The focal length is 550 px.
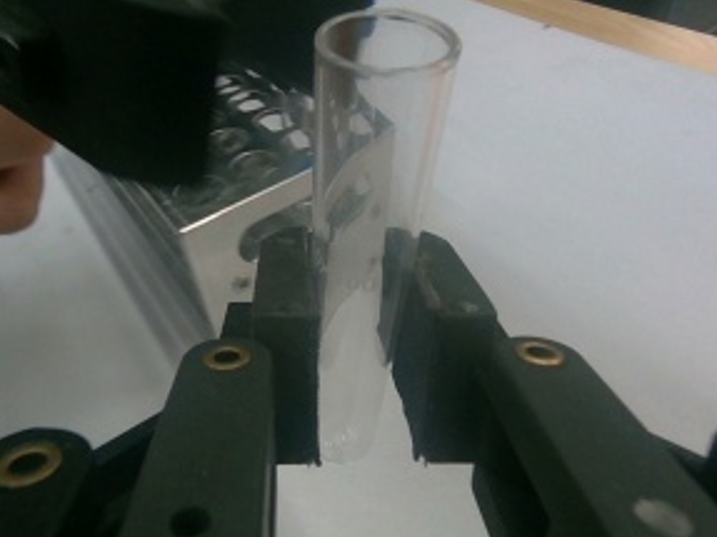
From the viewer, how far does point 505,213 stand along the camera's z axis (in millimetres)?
292

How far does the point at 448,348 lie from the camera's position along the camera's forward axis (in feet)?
0.259

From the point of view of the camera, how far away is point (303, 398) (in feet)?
0.261

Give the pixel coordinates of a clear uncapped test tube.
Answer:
(383, 168)

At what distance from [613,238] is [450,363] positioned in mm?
225

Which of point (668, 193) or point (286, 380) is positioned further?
point (668, 193)

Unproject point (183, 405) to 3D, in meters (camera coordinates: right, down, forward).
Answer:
(-0.020, 0.016, 0.061)

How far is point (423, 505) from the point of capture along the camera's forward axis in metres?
0.186

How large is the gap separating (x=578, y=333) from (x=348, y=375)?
170 mm

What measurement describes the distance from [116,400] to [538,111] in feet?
0.989

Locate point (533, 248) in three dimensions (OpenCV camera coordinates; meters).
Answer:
(0.084, -0.010, 0.273)

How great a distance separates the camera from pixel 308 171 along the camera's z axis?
0.666 feet

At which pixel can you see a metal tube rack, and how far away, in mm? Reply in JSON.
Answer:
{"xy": [283, 168], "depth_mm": 204}

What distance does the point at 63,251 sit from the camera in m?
0.288

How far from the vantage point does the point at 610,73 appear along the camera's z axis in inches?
15.24

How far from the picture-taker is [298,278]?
0.279ft

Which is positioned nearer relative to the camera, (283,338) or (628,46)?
(283,338)

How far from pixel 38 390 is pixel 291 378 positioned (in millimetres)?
199

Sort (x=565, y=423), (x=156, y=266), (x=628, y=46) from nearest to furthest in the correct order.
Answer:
(x=565, y=423) < (x=156, y=266) < (x=628, y=46)
